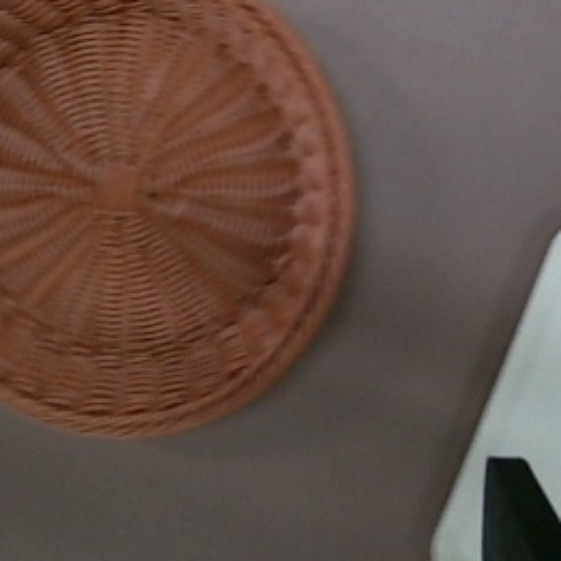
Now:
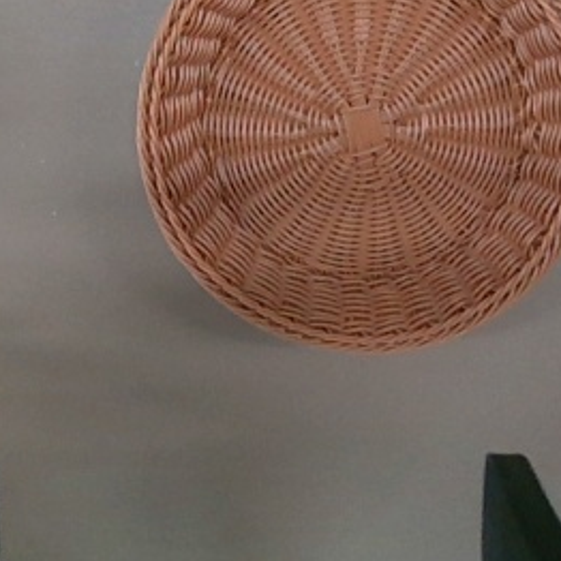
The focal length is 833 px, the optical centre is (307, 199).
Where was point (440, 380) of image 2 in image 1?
[115, 480]
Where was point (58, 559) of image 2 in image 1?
out of view
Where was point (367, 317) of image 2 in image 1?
[46, 381]
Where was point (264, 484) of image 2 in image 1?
out of view
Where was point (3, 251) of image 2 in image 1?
out of view
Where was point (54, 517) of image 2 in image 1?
out of view
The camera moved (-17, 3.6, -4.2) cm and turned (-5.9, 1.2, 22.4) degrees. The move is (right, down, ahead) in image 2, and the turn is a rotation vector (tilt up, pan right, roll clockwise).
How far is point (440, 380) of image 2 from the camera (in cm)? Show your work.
In image 1: (115, 480)
Lens distortion: small
Corrected for the turn = (115, 480) rotated by (5.9, -1.2, -22.4) degrees = (206, 443)
Shift in x = 206 − 440 = -234 px
Pixels from centre = 206 − 307 = -101 px
Depth = (focal length × move right − pixels from centre × move ahead) / shift = (833 × (-17) − (-101) × (-4.2)) / (-234) = (-14161 − 424.2) / (-234) = -14585.2 / (-234) = 62.3 cm
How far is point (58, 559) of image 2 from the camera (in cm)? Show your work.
In image 1: out of view, so can't triangulate
Depth by eye ≈ 67.0 cm
